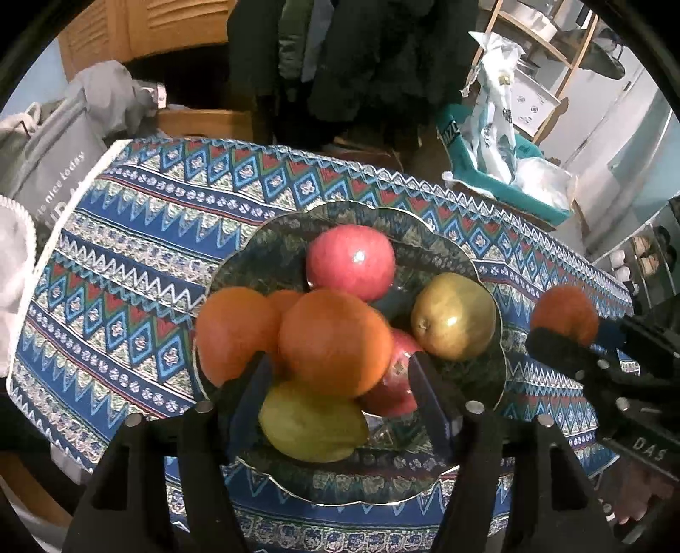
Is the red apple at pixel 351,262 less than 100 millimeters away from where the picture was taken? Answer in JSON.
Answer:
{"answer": false}
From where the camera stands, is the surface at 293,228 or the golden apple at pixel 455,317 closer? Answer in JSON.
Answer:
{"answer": "golden apple at pixel 455,317"}
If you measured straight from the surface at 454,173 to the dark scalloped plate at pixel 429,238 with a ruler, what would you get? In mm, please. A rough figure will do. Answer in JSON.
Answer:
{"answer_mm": 304}
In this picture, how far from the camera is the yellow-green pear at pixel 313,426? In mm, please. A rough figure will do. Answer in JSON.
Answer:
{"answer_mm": 139}
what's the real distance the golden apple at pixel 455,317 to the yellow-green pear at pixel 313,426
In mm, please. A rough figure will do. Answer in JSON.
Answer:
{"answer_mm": 115}
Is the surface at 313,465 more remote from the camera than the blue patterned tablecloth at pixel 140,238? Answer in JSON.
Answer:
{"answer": false}
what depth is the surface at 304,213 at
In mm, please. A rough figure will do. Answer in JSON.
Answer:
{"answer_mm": 217}
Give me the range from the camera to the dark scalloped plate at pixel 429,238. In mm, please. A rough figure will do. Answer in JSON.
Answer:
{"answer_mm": 229}
